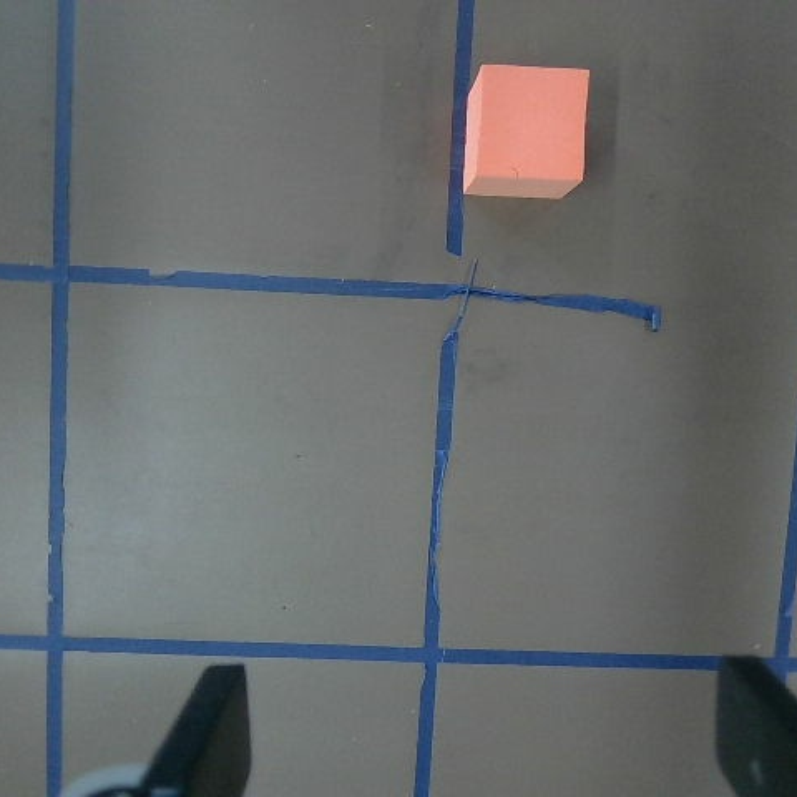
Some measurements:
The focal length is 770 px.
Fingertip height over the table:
34.0cm
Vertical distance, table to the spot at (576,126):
6.0cm
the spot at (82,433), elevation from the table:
0.0cm
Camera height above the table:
49.4cm
